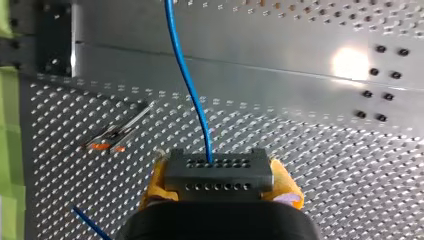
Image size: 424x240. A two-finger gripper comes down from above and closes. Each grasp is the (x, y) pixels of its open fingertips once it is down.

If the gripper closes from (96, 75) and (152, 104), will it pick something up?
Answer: No

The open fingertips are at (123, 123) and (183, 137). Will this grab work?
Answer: No

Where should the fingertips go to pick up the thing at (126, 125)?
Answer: [[87, 134], [134, 140]]

